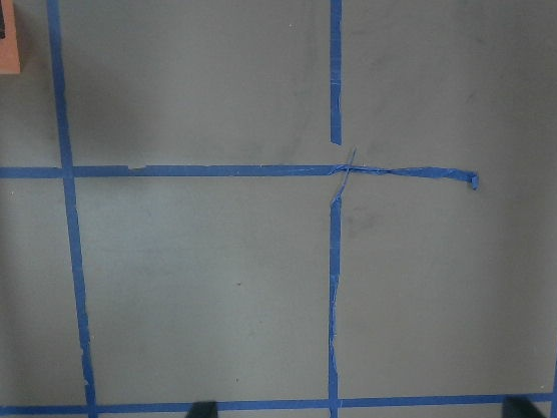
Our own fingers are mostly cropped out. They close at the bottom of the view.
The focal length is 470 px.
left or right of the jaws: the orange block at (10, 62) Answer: left
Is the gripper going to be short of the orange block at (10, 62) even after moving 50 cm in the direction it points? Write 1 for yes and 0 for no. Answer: 0
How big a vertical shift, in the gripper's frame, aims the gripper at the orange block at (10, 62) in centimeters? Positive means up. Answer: 18.3
